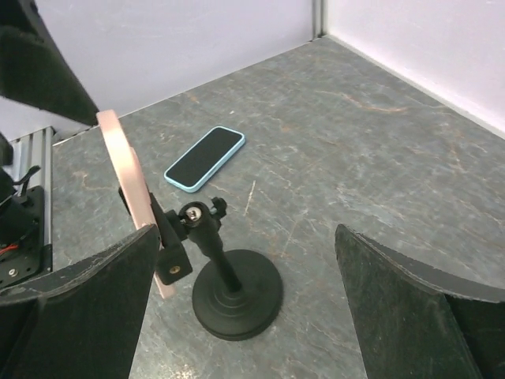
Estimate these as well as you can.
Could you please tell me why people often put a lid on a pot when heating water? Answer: A lid keeps the heat in, so the water boils sooner.
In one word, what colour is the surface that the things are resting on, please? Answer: Grey
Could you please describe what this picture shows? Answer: A black stand with a round base holds a thin pink-edged object upright on a grey surface, with a light-blue phone lying behind it and dark gripper fingers at the bottom edge.
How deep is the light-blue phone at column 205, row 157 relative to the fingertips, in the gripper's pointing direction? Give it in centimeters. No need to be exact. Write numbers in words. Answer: Thirty-one centimetres.
